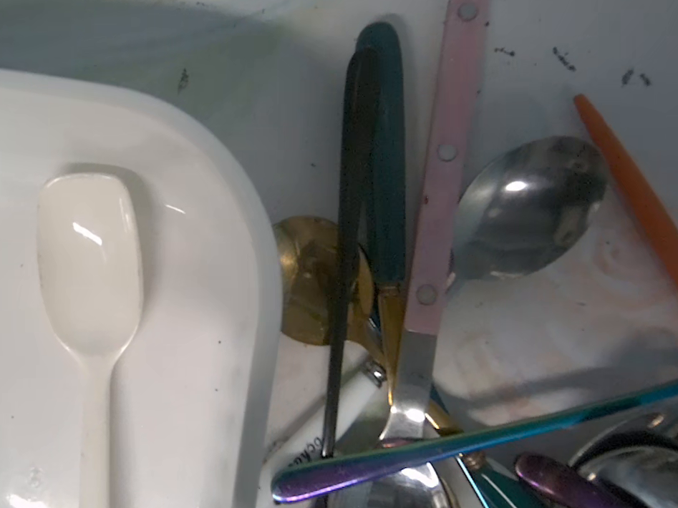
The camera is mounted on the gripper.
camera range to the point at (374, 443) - 0.18 meters
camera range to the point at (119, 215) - 0.16 meters
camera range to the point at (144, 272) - 0.17 meters
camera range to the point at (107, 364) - 0.16 meters
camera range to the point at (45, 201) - 0.15 meters
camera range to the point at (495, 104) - 0.20 meters
